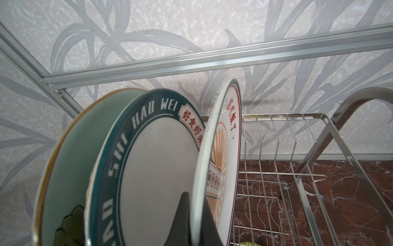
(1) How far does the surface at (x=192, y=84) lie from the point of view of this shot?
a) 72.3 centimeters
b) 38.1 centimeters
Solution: b) 38.1 centimeters
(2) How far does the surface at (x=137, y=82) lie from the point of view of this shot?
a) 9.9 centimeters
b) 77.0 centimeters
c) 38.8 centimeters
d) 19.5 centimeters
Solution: c) 38.8 centimeters
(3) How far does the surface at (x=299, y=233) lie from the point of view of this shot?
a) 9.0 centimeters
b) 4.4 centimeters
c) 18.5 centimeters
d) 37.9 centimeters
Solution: d) 37.9 centimeters
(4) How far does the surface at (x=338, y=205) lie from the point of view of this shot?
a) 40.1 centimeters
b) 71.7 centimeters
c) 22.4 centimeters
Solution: a) 40.1 centimeters
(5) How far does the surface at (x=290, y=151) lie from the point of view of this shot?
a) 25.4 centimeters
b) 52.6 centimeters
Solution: b) 52.6 centimeters
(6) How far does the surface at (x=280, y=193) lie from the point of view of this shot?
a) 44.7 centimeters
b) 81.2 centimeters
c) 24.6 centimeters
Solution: a) 44.7 centimeters
